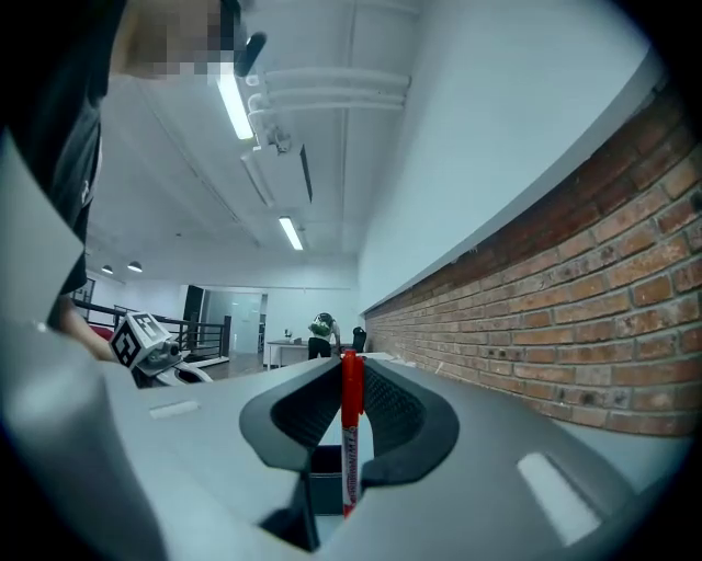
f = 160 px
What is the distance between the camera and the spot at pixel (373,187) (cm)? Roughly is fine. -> It's about 216 cm away.
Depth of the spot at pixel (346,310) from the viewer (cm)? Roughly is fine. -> That's 402 cm.
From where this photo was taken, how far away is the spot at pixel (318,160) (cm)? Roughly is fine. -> About 188 cm.
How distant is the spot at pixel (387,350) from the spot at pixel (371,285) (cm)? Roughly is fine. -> Close to 91 cm.
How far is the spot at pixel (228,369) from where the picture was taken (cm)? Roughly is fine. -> 265 cm, roughly.
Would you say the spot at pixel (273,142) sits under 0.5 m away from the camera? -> No.
